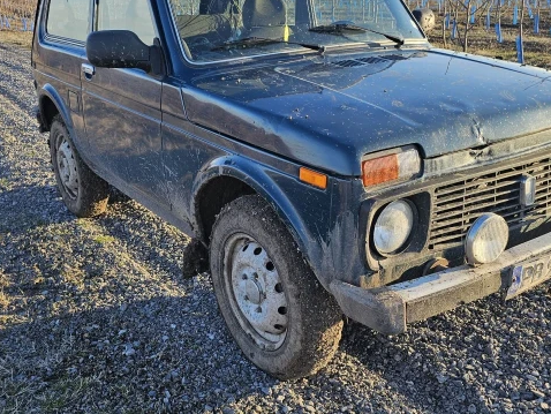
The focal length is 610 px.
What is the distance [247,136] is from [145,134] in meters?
1.17

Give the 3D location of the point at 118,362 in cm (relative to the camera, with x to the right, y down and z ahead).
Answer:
(-86, 86, 338)

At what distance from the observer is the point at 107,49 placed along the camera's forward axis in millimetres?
3336

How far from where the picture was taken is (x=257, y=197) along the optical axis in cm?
303

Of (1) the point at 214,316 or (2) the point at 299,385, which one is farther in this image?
(1) the point at 214,316

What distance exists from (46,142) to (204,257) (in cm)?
567

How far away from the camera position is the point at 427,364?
3.21m

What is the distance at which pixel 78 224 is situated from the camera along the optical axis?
545 cm

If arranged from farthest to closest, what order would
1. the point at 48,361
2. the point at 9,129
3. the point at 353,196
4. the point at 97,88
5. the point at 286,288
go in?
the point at 9,129, the point at 97,88, the point at 48,361, the point at 286,288, the point at 353,196

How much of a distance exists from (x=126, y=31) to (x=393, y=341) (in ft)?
7.53

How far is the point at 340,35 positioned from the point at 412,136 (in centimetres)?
157

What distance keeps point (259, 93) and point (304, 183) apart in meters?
0.64

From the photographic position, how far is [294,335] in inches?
115

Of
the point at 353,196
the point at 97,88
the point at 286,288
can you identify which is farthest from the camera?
the point at 97,88

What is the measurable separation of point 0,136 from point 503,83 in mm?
7675

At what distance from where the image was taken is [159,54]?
3512mm

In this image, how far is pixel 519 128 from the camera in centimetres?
279

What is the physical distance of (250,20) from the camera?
146 inches

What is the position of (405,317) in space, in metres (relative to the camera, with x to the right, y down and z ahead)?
(0.52, 0.44, 2.44)

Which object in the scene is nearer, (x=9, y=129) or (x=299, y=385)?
(x=299, y=385)

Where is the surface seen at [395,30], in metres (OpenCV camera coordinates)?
(0.82, -1.21, 4.12)

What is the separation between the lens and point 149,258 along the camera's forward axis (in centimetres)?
466

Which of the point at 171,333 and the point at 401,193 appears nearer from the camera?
the point at 401,193
